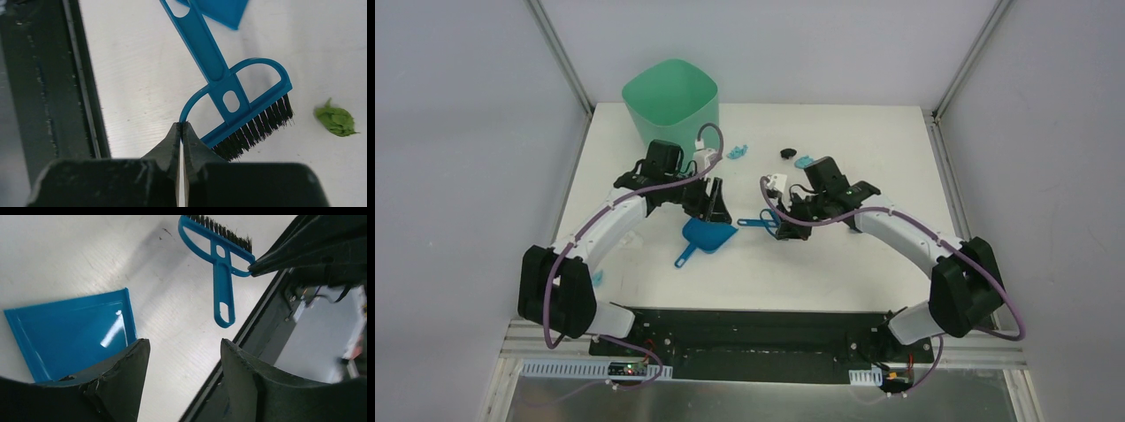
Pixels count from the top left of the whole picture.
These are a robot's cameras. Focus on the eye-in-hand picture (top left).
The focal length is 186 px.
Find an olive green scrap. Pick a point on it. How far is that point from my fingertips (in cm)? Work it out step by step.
Where the fingertips would meet: at (180, 125), depth ≈ 14.9 cm
Olive green scrap: at (335, 121), depth ≈ 19.9 cm
Ahead = object depth − fingertip depth = 19.9 − 14.9 = 5.0 cm
Right of the fingertips ≈ 17.0 cm
Down from the fingertips ≈ 0.2 cm
Total distance = √(ahead² + right² + down²) = √(5.0² + 17.0² + 0.2²) = 17.7 cm
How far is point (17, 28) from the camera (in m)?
0.31
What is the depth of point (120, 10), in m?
0.28
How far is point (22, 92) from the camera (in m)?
0.32
